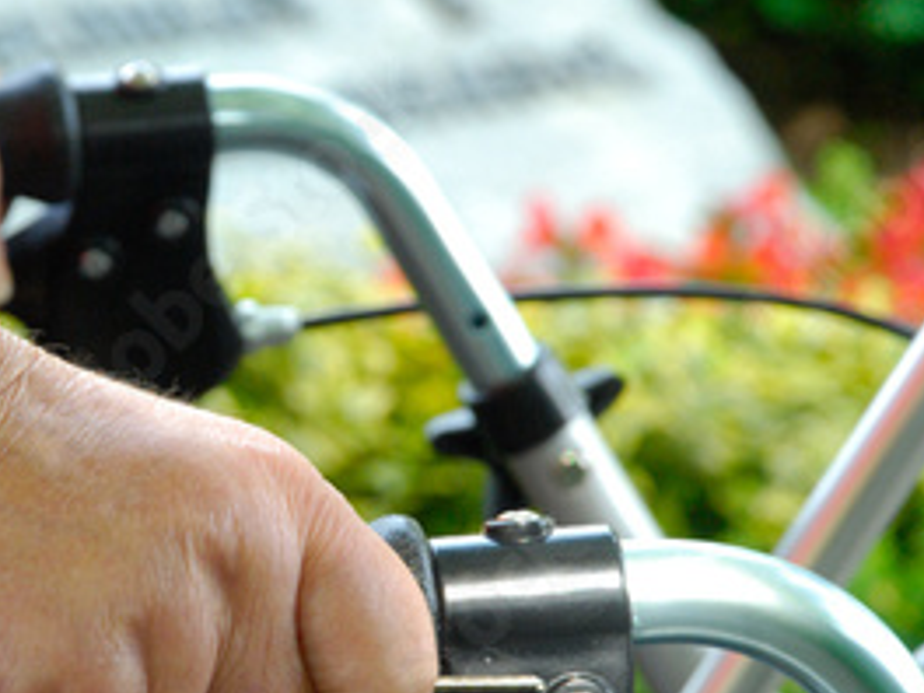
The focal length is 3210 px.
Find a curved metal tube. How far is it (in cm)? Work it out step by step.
Pixel: (390, 211)
Opposite edges: (250, 75), (537, 362)
Apparent size = √((537 − 250)² + (362 − 75)²) = 406 px
Real size ≈ 9.5 cm
Depth = focal length × real size / apparent size = 3210 × 9.5 / 406 = 75.1 cm
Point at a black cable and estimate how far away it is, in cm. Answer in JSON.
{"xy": [887, 327], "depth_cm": 82.5}
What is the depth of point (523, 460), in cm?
75.6
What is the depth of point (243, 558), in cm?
54.9
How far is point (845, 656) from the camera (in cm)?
59.3
